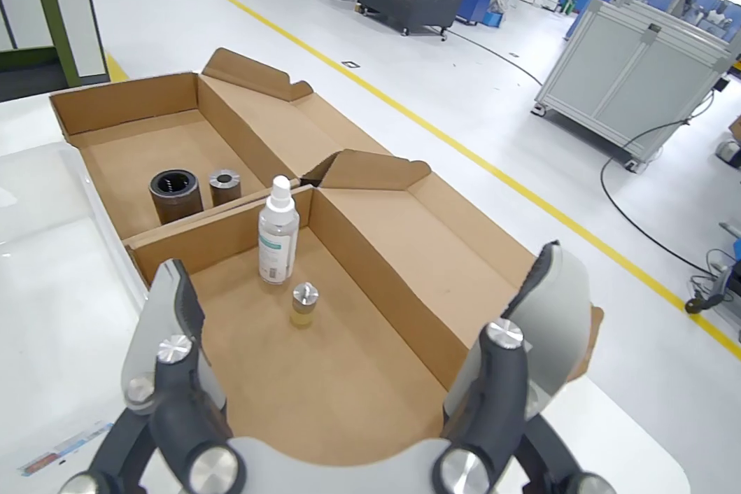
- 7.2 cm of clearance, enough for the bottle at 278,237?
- Yes.
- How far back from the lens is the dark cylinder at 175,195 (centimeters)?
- 36.3 cm.
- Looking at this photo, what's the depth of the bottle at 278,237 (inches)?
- 13.2 in.
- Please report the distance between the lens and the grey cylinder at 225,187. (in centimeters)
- 41.4 cm.
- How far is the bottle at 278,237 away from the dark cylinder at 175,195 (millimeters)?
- 132 mm.
